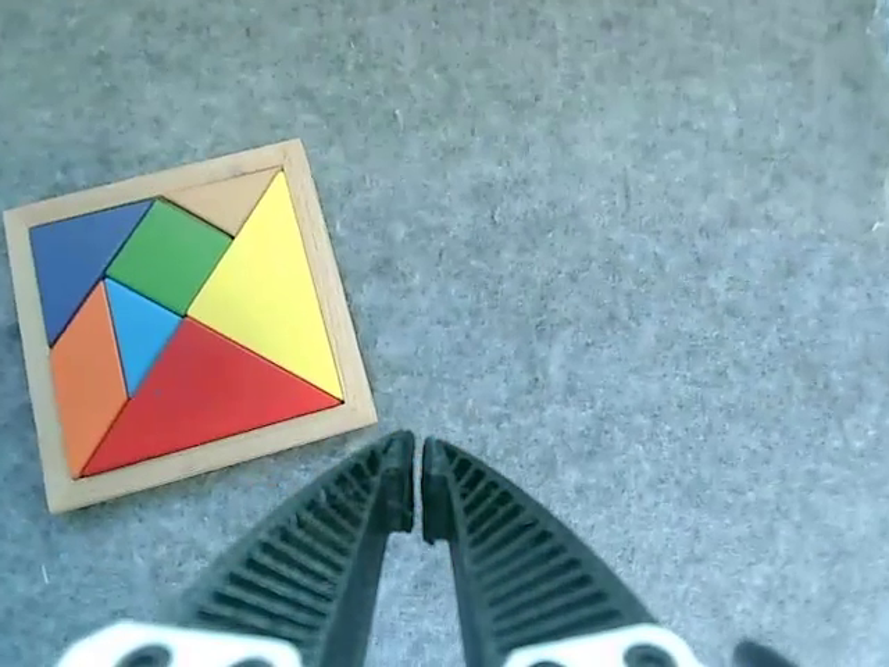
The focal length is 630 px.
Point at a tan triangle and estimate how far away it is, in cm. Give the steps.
Position in the image: (229, 199)
Endpoints: (221, 181), (232, 234)
Apparent span = sqrt((232 - 221)^2 + (234 - 181)^2) = 54 px
True span ≈ 2.3 cm
Depth = focal length * true span / apparent span = 630 * 2.3 / 54 = 26.8 cm
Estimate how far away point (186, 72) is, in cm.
27.0
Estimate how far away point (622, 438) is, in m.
0.247
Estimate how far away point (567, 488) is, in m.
0.243
